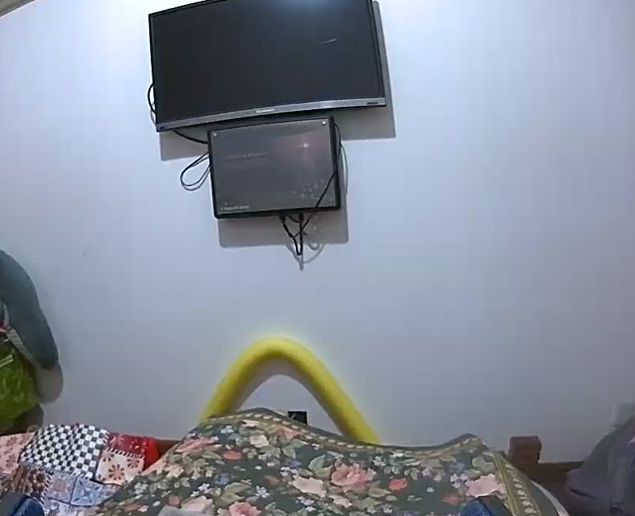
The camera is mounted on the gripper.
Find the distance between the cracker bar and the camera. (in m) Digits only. not in view
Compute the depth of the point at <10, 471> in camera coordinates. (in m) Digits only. 0.94
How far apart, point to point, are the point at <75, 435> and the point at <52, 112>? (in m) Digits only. 1.23
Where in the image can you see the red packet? can't see any red packet
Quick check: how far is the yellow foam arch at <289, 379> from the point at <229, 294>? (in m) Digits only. 0.34
